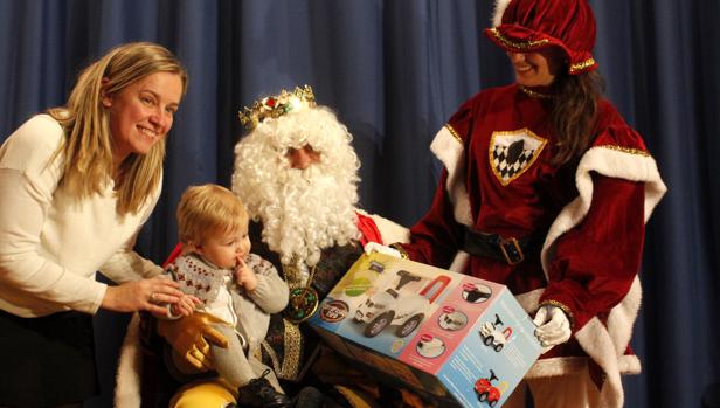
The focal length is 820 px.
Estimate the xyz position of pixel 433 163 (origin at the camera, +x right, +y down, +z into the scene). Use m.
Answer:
(0.26, -0.15, 2.95)

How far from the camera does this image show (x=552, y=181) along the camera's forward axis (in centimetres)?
230

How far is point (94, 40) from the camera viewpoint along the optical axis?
285 centimetres

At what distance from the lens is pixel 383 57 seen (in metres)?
3.01

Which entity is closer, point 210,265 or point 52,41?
point 210,265

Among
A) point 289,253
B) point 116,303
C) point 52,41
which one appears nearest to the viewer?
point 116,303

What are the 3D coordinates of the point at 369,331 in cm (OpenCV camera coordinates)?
(2, 32, 207)

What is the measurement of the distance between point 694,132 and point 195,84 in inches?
70.4

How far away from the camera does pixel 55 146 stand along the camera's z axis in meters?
1.94

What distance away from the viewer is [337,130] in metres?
2.66

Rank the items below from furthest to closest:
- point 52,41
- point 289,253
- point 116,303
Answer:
point 52,41 > point 289,253 > point 116,303

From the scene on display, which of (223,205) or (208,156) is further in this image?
(208,156)

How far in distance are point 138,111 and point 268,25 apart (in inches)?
38.0

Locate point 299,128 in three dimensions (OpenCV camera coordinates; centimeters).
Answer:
(-19, -24, 257)

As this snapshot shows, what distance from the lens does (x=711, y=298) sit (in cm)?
299

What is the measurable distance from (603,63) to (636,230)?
0.96 metres

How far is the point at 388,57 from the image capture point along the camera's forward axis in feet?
9.87

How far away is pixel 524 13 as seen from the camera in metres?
2.28

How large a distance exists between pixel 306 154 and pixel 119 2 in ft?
2.83

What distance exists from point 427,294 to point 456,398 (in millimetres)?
293

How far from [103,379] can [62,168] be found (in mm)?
1075

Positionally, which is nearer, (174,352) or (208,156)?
(174,352)

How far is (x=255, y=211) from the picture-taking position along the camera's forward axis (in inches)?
102
